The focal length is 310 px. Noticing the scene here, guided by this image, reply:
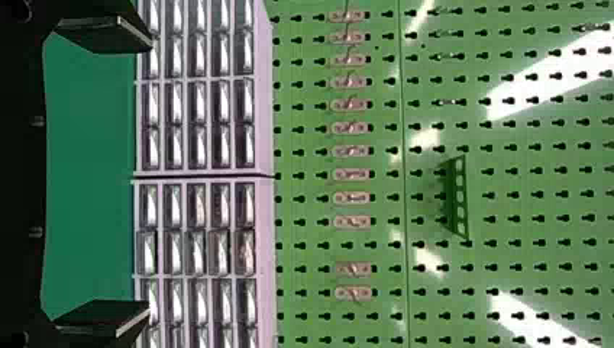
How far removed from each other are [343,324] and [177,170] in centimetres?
45.5

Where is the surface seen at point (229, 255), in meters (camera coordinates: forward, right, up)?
(0.515, -0.130, -0.130)

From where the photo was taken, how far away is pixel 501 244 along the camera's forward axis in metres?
0.64

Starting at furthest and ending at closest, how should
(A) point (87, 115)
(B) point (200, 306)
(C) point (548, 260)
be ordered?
(C) point (548, 260) > (B) point (200, 306) > (A) point (87, 115)

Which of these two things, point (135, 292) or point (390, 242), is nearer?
point (135, 292)

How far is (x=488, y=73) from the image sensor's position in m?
0.66

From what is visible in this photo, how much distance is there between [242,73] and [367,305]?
51.9 centimetres

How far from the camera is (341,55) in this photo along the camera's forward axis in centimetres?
67.7

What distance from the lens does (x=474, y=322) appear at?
639mm

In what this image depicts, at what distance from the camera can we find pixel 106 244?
0.48 metres

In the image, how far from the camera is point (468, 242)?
2.120 ft

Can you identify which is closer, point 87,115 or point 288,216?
point 87,115

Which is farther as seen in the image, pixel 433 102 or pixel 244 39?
pixel 433 102

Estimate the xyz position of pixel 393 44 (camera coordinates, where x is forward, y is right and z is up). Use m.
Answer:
(0.672, 0.183, 0.287)

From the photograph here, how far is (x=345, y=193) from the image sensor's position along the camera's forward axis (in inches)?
26.13

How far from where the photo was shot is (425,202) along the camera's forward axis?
2.147 feet

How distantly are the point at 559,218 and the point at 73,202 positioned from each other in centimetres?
87.9

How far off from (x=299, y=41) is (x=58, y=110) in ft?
1.56

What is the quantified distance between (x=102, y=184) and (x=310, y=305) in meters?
0.45

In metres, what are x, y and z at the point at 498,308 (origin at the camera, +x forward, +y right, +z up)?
(0.637, 0.392, -0.270)

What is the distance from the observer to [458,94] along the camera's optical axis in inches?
25.94

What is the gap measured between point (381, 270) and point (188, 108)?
0.49 m

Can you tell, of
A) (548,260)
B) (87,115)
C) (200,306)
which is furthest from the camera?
(548,260)
